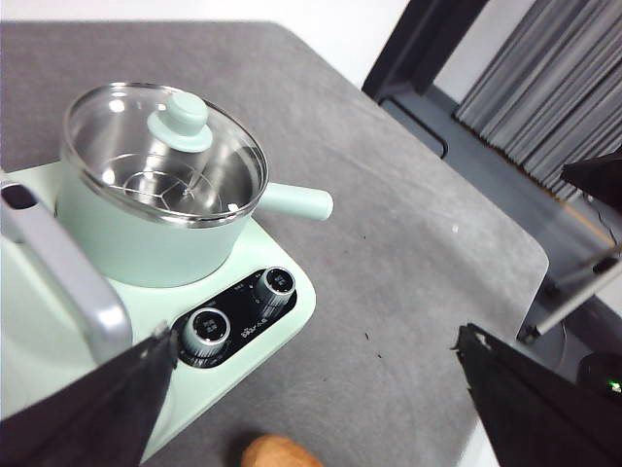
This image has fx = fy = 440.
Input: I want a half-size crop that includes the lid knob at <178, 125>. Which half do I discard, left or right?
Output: right
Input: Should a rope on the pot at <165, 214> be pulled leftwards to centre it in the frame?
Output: no
